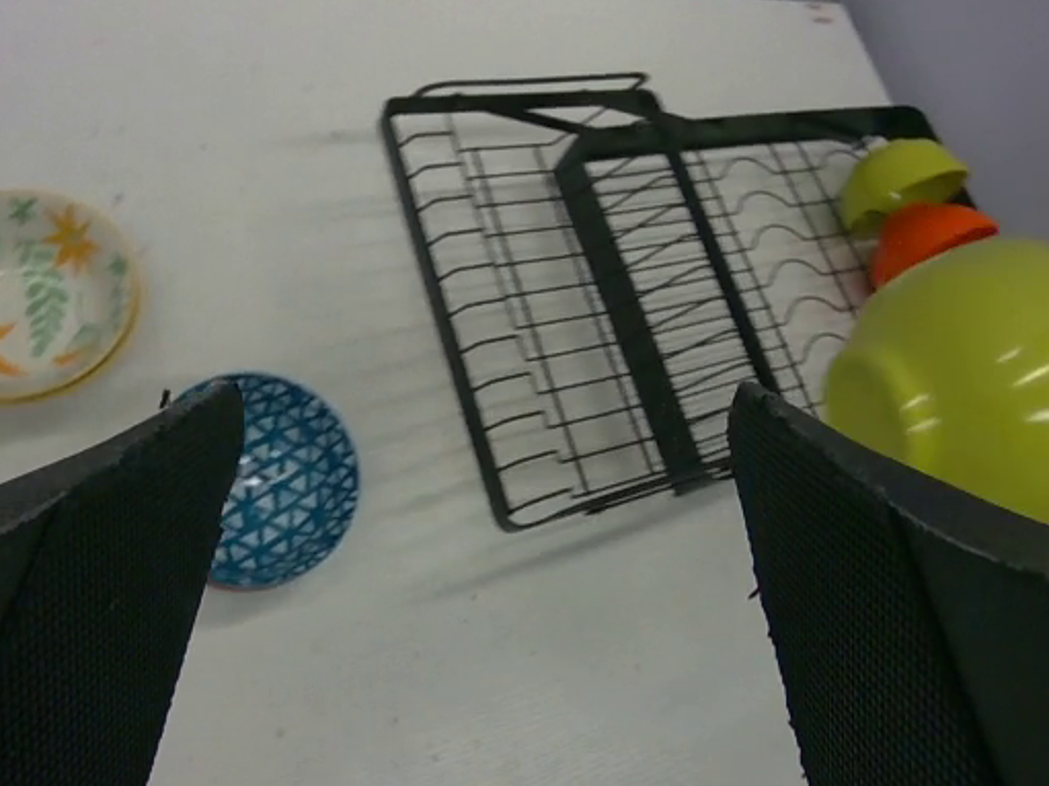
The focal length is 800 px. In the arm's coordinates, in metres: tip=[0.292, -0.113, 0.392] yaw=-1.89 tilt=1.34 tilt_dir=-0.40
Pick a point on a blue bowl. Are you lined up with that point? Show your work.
Blue bowl: at (290, 503)
Where the gripper would land, going straight down: (271, 628)
Offset right in the picture ≈ 0.000 m
Offset up in the picture ≈ 0.066 m
Picture right, in the arm's axes = (cos(yaw), sin(yaw)) = (cos(-1.89), sin(-1.89)) = (-0.314, -0.949)
Picture up, in the arm's axes = (-sin(yaw), cos(yaw)) = (0.949, -0.314)
Move = offset right × picture right + offset up × picture up = 0.000 × (-0.314, -0.949) + 0.066 × (0.949, -0.314) = (0.063, -0.021) m
Goal = tip + move = (0.292, -0.113) + (0.063, -0.021) = (0.355, -0.134) m
Length of the move = √(0.063² + (-0.021)²) = 0.066 m
Lined up (within 0.02 m)? 0.066 ≥ 0.02, so no
